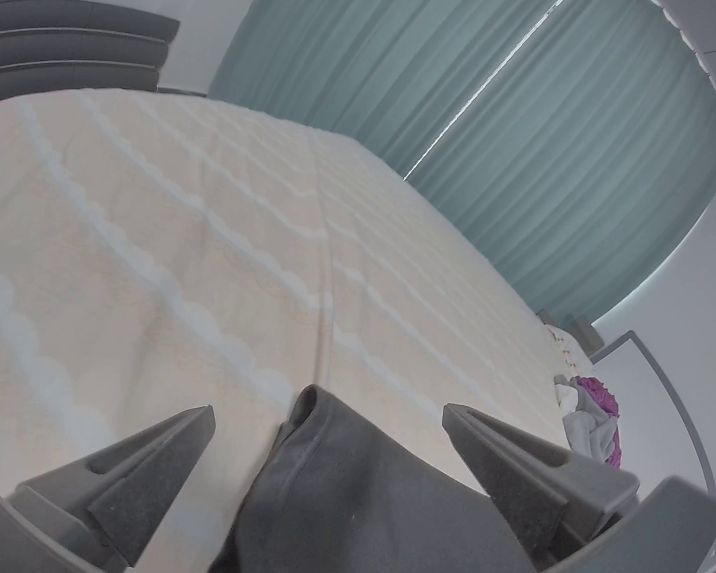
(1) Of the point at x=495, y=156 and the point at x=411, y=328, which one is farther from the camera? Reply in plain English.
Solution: Of the point at x=411, y=328 and the point at x=495, y=156, the one farther from the camera is the point at x=495, y=156.
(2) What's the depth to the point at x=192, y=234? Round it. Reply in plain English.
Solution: From the lens, the point at x=192, y=234 is about 6 inches away.
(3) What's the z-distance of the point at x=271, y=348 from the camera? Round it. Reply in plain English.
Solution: The point at x=271, y=348 lies at roughly 6 inches from the camera.
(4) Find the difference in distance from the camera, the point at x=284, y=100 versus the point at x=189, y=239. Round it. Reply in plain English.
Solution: The extra depth of the point at x=284, y=100 over the point at x=189, y=239 is 49 inches.
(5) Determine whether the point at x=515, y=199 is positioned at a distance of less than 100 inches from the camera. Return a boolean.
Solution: true
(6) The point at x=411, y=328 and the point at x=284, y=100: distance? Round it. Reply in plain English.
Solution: The point at x=411, y=328 and the point at x=284, y=100 sit about 71 inches from each other.
